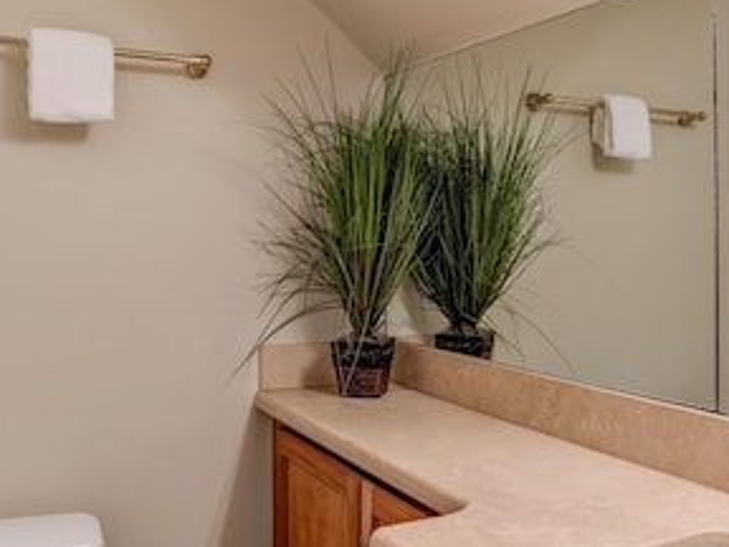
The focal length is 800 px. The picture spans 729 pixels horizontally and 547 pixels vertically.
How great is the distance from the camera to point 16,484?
6.19 ft

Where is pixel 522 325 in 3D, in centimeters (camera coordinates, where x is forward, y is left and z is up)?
(184, -37, -12)

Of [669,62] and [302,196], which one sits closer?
[669,62]

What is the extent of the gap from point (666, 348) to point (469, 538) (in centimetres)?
66

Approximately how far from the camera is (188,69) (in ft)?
6.52

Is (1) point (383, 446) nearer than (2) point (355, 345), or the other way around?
(1) point (383, 446)

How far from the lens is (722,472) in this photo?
122 cm

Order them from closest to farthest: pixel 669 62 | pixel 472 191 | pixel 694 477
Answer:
pixel 694 477 < pixel 669 62 < pixel 472 191

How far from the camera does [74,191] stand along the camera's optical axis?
1909 mm

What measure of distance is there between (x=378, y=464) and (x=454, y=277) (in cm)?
65

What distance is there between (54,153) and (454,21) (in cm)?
97

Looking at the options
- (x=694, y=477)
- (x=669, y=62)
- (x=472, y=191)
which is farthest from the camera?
(x=472, y=191)

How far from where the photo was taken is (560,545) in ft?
3.32

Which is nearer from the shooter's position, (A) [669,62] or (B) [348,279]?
(A) [669,62]

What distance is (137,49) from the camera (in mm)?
1947

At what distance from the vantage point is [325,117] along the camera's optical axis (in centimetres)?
213

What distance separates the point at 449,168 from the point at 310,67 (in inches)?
19.3

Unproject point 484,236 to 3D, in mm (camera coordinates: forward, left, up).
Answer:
(1886, -290, 88)

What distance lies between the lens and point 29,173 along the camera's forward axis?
1.87 metres

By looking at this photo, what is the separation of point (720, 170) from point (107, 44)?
51.9 inches

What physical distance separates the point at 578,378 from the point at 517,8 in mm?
806

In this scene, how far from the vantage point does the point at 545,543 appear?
102cm

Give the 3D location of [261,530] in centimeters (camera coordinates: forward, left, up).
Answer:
(213, 26, -66)
